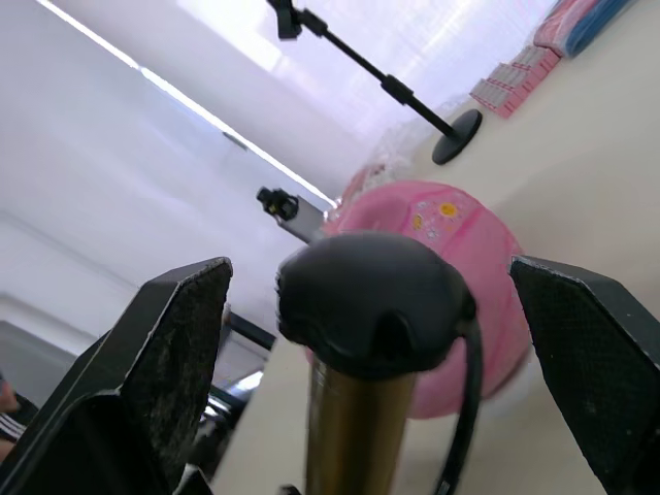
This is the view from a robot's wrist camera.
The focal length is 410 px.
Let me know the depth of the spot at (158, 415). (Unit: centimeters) It's about 6.4 centimeters away.
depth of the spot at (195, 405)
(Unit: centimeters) Approximately 7.6 centimeters.
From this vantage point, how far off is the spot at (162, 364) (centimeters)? The spot at (162, 364) sits about 6.5 centimeters away.
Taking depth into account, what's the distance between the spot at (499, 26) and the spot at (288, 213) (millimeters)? ~525 millimeters
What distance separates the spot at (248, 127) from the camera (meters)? It's 1.033 meters away.
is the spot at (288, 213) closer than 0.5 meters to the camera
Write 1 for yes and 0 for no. 0
